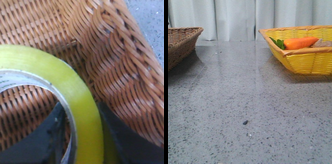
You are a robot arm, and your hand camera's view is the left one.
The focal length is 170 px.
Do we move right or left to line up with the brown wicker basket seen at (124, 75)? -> right
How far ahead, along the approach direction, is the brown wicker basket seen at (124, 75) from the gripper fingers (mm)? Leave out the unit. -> 24
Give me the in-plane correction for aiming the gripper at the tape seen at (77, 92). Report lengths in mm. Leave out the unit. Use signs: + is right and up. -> [-2, 29]
